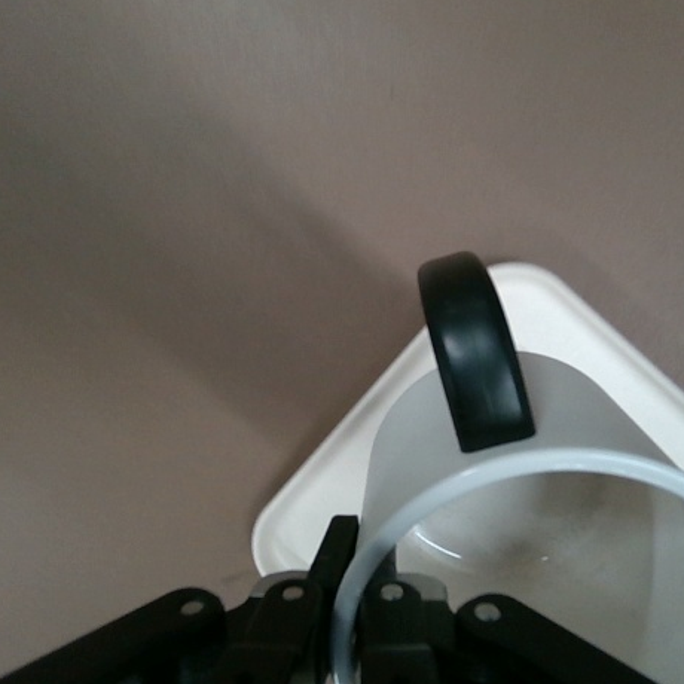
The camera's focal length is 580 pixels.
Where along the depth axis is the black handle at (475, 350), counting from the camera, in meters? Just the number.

0.11

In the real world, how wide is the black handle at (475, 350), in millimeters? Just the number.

15

